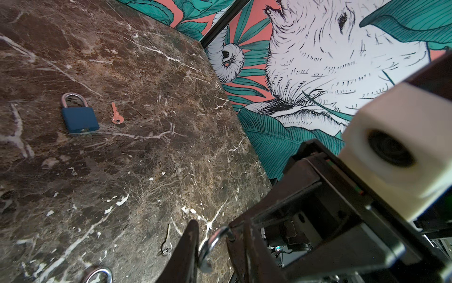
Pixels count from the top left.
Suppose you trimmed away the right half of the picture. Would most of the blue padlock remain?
Yes.

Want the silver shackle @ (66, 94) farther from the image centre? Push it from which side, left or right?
Right.

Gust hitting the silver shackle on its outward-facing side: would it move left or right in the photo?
Right.

